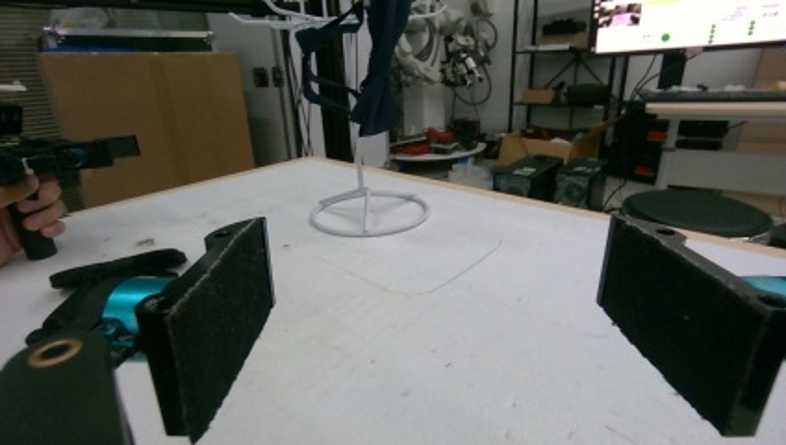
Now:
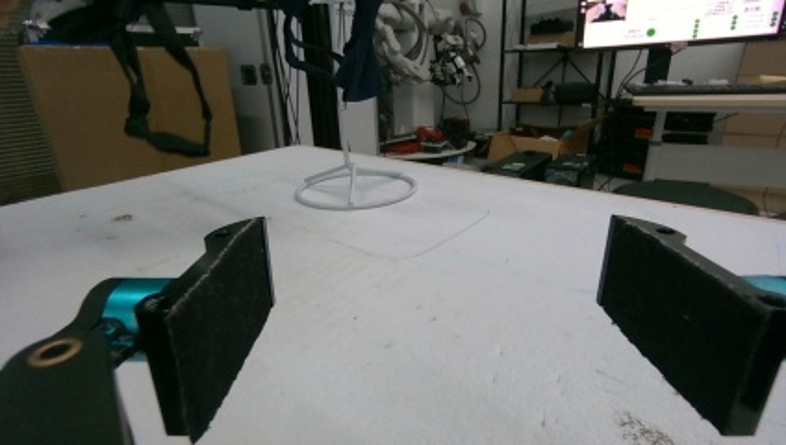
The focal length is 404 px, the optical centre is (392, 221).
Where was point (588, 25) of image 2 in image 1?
[601, 30]
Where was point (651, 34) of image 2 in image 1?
[666, 39]
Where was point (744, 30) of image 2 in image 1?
[761, 36]
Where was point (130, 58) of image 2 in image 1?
moved
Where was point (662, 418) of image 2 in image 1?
out of view
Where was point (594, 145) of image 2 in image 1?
[606, 148]
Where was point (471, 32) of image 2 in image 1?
[482, 32]
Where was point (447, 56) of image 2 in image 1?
[458, 57]
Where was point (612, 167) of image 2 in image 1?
[624, 172]
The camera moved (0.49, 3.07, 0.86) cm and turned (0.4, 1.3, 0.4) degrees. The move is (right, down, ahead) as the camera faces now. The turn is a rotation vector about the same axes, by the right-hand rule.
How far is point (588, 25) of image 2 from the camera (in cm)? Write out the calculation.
In image 1: (601, 30)
Lens distortion: small
Corrected for the turn = (601, 30) rotated by (-0.4, -1.3, -0.4) degrees = (588, 34)
Parallax in y = 34 - 25 = 9 px, too small to triangulate
Estimated depth ~ 150.5 cm
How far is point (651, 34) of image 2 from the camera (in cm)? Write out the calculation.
In image 1: (666, 39)
Lens distortion: small
Corrected for the turn = (666, 39) rotated by (-0.4, -1.3, -0.4) degrees = (651, 43)
Parallax in y = 43 - 34 = 9 px, too small to triangulate
Estimated depth ~ 143.4 cm
